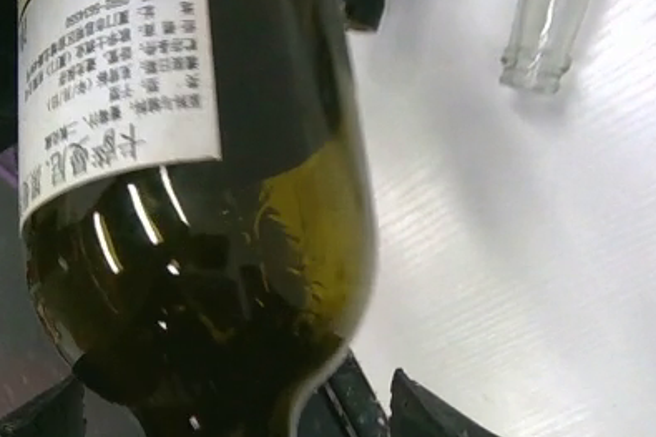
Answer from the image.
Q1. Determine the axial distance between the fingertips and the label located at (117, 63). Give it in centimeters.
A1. 2 centimeters

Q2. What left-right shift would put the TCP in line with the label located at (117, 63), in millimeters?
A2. 19 millimeters left

